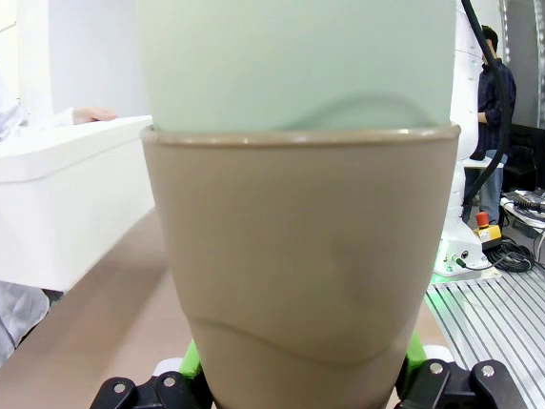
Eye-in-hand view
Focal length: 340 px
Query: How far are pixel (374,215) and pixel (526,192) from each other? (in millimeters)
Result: My estimate is 1312 millimeters.
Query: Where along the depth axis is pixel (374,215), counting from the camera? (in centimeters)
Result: The depth is 6.2 centimeters.
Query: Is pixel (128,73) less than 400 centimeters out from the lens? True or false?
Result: True.
